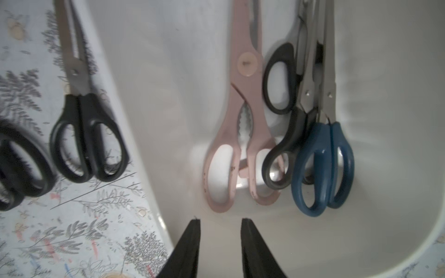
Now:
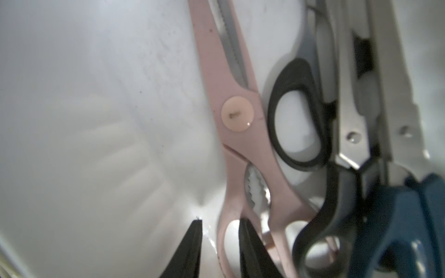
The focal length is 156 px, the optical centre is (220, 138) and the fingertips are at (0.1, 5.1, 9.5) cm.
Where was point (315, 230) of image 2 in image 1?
[278, 148]
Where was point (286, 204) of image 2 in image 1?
[261, 136]
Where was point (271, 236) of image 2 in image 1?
[246, 160]
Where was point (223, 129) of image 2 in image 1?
[235, 72]
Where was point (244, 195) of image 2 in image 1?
[235, 127]
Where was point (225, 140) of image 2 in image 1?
[233, 80]
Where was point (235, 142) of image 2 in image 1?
[240, 84]
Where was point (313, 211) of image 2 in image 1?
[275, 144]
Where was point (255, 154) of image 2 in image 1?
[252, 94]
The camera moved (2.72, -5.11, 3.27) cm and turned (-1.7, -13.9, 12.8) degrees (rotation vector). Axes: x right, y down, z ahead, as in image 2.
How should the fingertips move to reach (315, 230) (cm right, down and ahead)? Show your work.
In image 1: (278, 148)
Lens distortion: small
Without the rotation = (278, 148) rotated by (1.7, 13.9, -12.8) degrees = (326, 125)
Shift in y = 125 − 230 = -105 px
Pixels from centre = 125 − 138 = -13 px
Depth = (focal length × move down − pixels from centre × move ahead) ÷ shift = (156 × (-5.11) − (-13) × 3.27) ÷ (-105) = (-797.16 − (-42.51)) ÷ (-105) = -754.65 ÷ (-105) = 7.2 cm
Right of the camera ≈ 4.4 cm
Down from the camera ≈ 4.0 cm
Offset = (right, down, depth) − fingertips = (4.4, 4.0, 7.2) − (0.1, 5.1, 9.5) = (4.3, -1.1, -2.3) cm
Between the fingers? no
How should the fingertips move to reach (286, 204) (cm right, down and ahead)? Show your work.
In image 1: (261, 136)
Lens distortion: small
Without the rotation = (261, 136) rotated by (1.7, 13.9, -12.8) degrees = (303, 116)
Shift in y = 116 − 204 = -88 px
Pixels from centre = 116 − 138 = -22 px
Depth = (focal length × move down − pixels from centre × move ahead) ÷ shift = (156 × (-5.11) − (-22) × 3.27) ÷ (-88) = (-797.16 − (-71.94)) ÷ (-88) = -725.22 ÷ (-88) = 8.2 cm
Right of the camera ≈ 3.5 cm
Down from the camera ≈ 3.3 cm
Offset = (right, down, depth) − fingertips = (3.5, 3.3, 8.2) − (0.1, 5.1, 9.5) = (3.4, -1.8, -1.3) cm
Between the fingers? no
